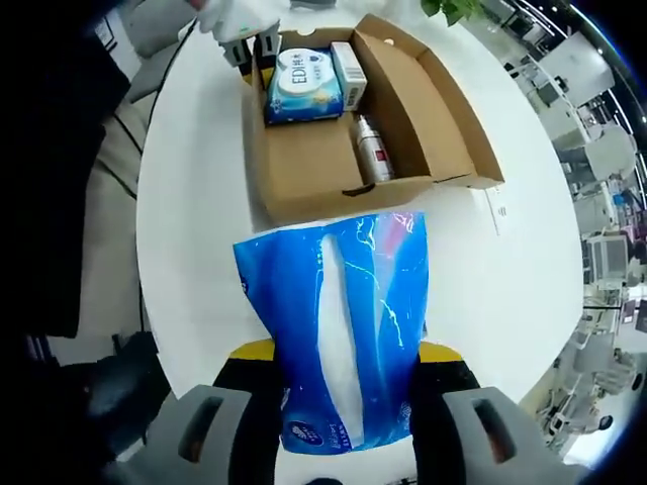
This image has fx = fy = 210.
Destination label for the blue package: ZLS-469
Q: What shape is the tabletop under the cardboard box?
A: The tabletop has rounded, curving edges, at least as it looks through this wide-angle lens.
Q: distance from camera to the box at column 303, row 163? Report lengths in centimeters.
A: 25.3 cm
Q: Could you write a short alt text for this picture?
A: A gripper holds a blue and white plastic package over a white table with an open cardboard box on it.
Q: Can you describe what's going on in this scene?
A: A gripper with black and yellow fingertips is holding a shiny blue and white package above a white table. Beyond it sits an open brown cardboard box with a few items inside, and another gripper-like device is at the top left. A bright room with equipment and furniture is visible on the right.
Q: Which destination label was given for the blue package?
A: The blue package's destination label is ZLS-469.
